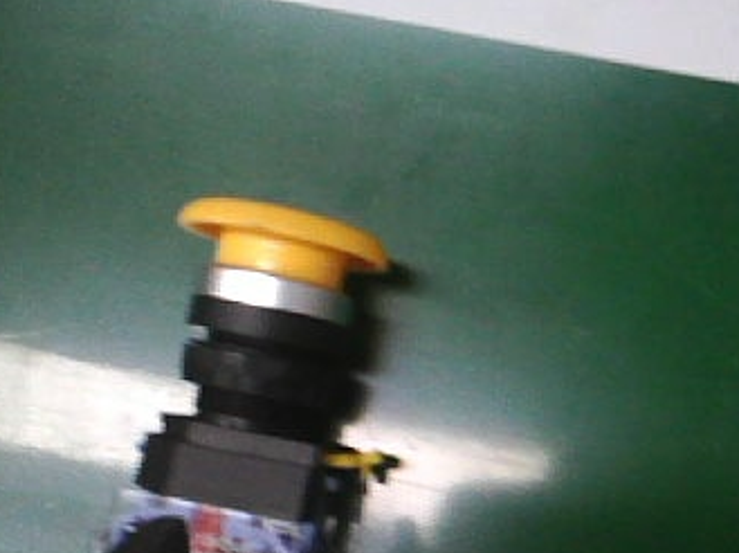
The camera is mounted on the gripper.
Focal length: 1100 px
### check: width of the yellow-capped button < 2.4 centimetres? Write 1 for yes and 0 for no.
1

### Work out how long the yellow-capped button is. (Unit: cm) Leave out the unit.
3.8

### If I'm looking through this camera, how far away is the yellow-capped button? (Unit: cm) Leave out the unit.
19.3

